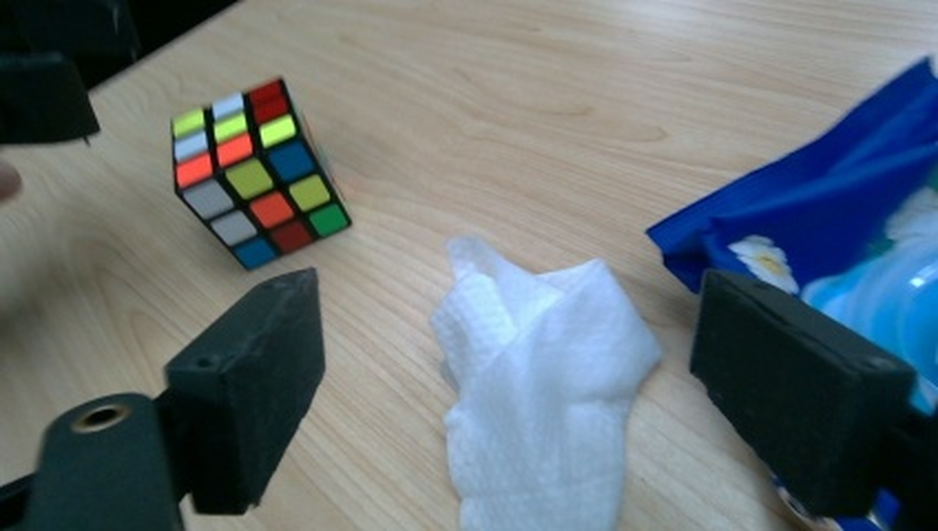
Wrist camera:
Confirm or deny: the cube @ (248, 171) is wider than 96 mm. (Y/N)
N
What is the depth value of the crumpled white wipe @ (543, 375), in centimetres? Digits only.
14.8
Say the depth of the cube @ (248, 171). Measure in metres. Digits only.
0.196
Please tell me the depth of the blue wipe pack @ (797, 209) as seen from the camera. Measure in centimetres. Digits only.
14.4
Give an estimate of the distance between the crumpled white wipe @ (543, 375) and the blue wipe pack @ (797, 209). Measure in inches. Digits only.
3.6
